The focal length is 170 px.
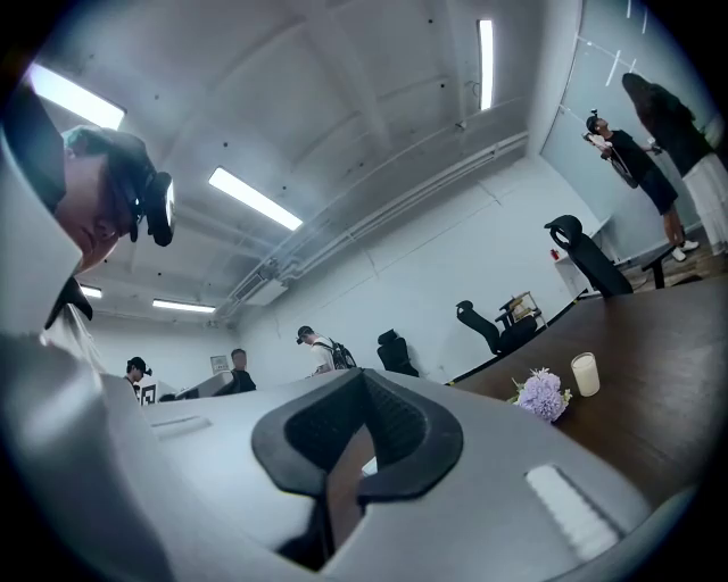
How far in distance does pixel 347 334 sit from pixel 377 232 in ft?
6.356

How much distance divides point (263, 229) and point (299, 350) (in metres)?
2.484

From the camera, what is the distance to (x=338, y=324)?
3.077m

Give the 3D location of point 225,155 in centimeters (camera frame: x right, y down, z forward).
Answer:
(-175.0, -163.4, 151.9)

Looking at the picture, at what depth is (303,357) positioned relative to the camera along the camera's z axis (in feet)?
10.705

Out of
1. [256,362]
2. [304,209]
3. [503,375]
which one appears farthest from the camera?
[256,362]

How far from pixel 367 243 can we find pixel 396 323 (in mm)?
1514

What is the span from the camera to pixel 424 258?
2.662 metres

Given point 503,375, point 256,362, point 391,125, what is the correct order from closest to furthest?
1. point 503,375
2. point 391,125
3. point 256,362

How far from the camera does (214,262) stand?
2608 millimetres

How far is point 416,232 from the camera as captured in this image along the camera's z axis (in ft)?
9.165

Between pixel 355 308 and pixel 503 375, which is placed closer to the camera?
pixel 503 375

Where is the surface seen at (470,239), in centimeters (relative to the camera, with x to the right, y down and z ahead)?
(168.4, -69.7, 241.2)

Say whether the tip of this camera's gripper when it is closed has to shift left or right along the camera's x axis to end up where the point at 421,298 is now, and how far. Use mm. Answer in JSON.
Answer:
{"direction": "right", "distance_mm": 906}

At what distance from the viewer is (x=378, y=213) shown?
2.476 m

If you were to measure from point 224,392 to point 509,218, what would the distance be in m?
3.460

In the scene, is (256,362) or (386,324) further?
(256,362)

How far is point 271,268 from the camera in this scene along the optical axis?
10.387 ft

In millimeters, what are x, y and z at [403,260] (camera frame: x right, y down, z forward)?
(662, -377, 2803)

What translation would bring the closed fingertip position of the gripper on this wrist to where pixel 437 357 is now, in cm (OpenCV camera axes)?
(110.6, 105.2, 221.9)

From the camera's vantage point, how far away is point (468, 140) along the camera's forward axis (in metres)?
2.426

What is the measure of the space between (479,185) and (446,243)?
1322mm

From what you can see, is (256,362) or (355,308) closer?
(355,308)

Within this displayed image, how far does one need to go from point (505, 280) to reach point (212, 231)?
4.523 m

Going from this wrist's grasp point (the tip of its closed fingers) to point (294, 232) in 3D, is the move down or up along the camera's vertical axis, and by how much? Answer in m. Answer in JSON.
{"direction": "up", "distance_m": 0.778}

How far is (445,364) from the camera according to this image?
226.2cm

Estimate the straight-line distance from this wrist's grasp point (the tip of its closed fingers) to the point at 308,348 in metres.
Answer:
3.551
